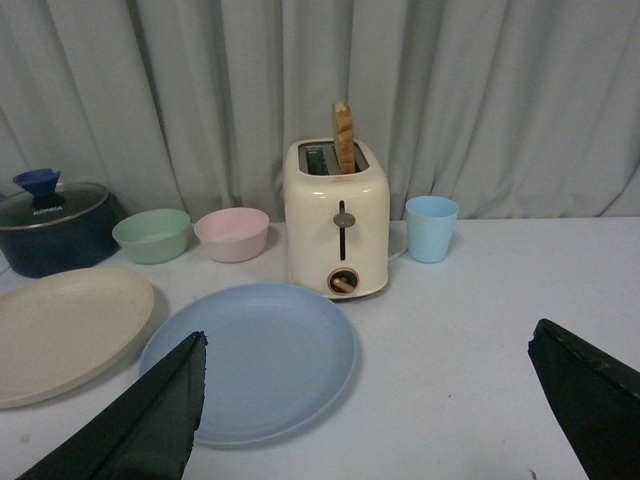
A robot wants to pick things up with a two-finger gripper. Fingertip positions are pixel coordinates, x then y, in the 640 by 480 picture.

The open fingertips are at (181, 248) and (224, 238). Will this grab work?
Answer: Yes

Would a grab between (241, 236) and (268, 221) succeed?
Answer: No

